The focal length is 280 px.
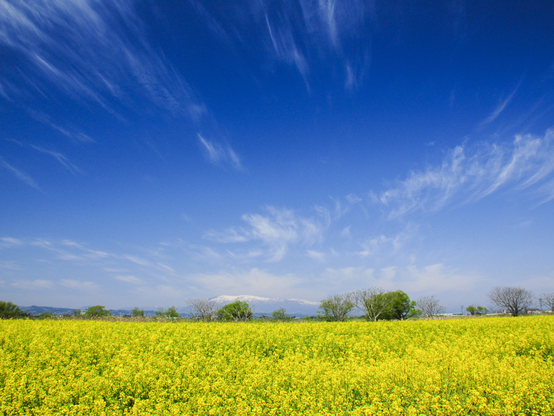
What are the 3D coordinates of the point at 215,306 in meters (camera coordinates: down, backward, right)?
(20.48, -57.08, -12.63)

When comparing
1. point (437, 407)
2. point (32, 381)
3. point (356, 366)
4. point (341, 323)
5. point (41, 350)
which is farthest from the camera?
point (341, 323)

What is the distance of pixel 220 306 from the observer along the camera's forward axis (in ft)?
197

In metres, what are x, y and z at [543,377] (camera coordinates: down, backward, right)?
(4.55, -7.60, 7.07)

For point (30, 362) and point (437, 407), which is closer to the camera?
point (437, 407)

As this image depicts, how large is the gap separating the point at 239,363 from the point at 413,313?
6743 centimetres

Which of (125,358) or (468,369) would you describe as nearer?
(468,369)

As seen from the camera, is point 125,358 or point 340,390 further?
point 125,358

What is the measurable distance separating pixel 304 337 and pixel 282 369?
7074 mm

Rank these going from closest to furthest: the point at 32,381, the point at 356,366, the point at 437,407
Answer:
the point at 437,407, the point at 32,381, the point at 356,366

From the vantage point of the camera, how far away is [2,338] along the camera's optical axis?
1344cm

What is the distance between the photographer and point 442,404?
6.71m

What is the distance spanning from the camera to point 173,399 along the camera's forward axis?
7.35m

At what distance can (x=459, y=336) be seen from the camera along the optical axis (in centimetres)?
1727

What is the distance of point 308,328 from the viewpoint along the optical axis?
17.6m

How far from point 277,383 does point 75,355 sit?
9946 mm

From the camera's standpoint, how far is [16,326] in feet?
52.8

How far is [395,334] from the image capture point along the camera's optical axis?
16664mm

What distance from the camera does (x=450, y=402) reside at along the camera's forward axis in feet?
21.8

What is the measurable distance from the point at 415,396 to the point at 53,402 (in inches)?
359

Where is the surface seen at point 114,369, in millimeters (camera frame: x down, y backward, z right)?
(5489, -9369, -5484)

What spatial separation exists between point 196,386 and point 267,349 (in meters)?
7.82

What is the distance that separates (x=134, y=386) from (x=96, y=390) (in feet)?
3.19
